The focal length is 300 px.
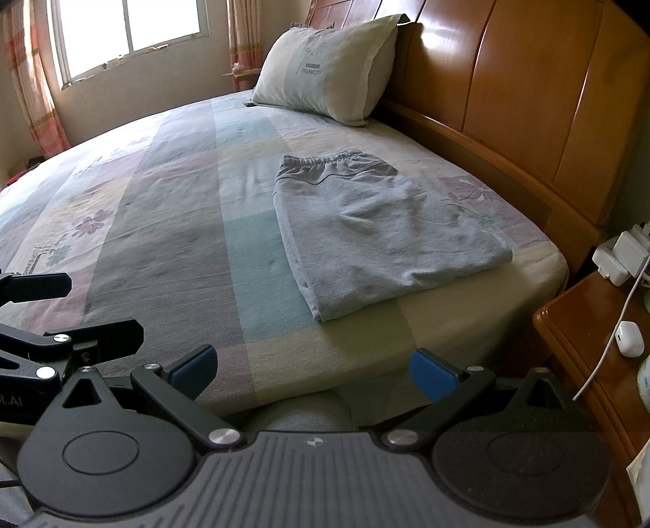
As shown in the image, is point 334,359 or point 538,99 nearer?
point 334,359

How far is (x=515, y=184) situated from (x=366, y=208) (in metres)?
0.302

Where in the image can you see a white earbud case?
(629, 343)

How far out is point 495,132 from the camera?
43.8cm

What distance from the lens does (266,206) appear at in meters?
0.466

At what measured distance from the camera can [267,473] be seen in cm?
4.6

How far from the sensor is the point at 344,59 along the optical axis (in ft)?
2.127

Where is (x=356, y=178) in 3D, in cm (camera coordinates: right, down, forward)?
(5.9, -15.5, 44.1)

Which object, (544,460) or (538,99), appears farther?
(538,99)

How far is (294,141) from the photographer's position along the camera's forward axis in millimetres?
675

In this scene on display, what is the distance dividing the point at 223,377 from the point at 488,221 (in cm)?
41.4

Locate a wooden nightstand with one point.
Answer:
(588,337)

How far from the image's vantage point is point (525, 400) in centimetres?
6.1

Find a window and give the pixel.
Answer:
(130,32)

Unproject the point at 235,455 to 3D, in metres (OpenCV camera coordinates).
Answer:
(-0.016, 0.035, 0.051)

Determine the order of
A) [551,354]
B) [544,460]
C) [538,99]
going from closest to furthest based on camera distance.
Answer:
1. [544,460]
2. [551,354]
3. [538,99]

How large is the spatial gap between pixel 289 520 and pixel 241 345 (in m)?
0.264

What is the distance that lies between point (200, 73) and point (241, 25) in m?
0.519

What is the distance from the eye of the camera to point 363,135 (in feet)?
2.232

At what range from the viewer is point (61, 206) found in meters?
0.582
